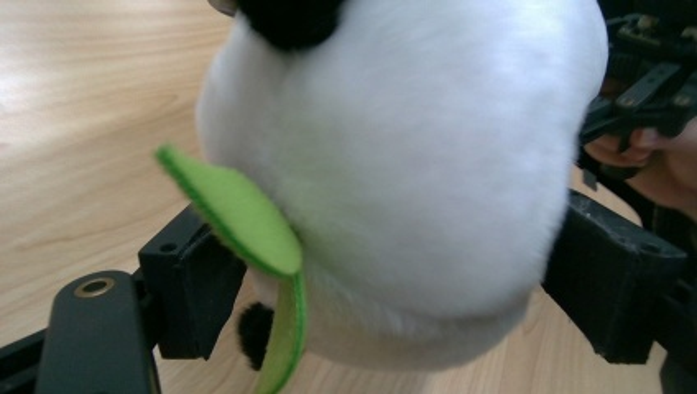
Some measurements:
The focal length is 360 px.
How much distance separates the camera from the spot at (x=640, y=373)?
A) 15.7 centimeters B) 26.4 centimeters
B

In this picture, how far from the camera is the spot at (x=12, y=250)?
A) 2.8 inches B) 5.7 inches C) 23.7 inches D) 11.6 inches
B

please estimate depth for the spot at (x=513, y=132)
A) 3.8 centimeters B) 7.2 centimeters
B

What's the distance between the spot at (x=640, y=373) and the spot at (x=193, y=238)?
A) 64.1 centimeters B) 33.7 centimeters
B

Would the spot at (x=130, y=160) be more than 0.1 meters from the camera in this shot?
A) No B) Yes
B

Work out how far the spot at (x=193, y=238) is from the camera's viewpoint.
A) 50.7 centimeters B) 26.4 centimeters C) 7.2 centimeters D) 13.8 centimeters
C

